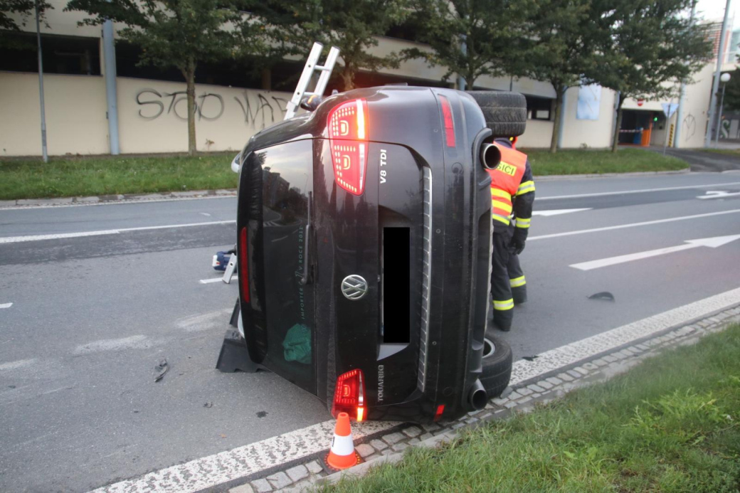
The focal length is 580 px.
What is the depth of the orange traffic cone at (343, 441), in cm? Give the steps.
Edge pixels: (338, 413), (352, 466)
Physical size ≈ 29.0 cm
Size in pixels = √((352 − 338)² + (466 − 413)²) = 55 px
Distance = focal length × physical size / size in pixels = 580 × 29.0 / 55 = 305.8 cm
